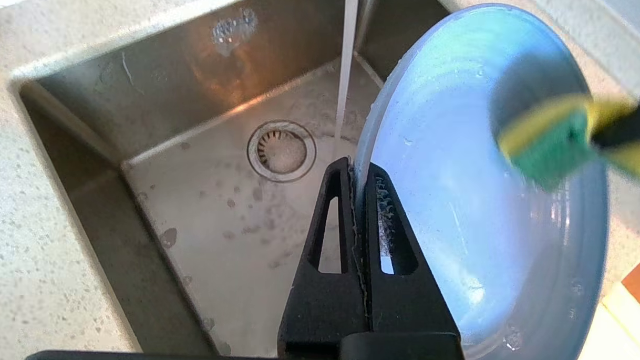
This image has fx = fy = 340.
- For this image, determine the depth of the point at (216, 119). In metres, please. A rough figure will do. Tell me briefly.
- 0.56 meters.
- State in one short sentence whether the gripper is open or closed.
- The gripper is closed on the rim of a plate.
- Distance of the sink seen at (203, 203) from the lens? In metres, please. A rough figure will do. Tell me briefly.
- Maybe 0.51 meters.
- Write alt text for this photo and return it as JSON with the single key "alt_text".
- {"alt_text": "A black gripper holds a blue plate by its rim over a metal sink with running water, while a yellow and green sponge is held near the plate."}
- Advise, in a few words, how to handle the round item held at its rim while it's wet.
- Grip the rim firmly; it's slippery.
